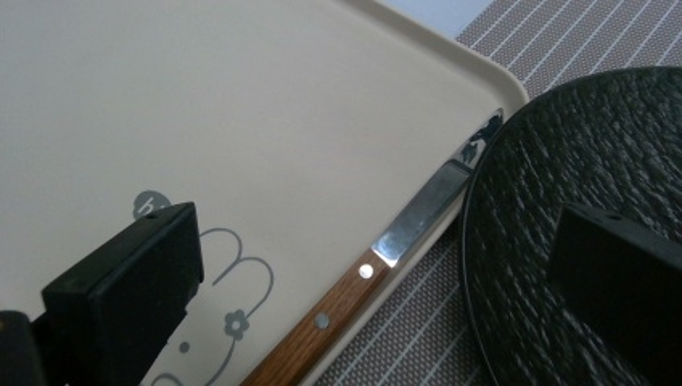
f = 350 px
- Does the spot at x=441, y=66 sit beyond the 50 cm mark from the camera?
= nope
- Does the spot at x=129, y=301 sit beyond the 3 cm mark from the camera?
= yep
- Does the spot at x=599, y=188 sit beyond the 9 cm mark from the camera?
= yep
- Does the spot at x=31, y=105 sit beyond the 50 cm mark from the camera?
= nope
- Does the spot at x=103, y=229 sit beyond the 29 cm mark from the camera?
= nope
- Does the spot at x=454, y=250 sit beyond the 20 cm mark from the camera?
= nope
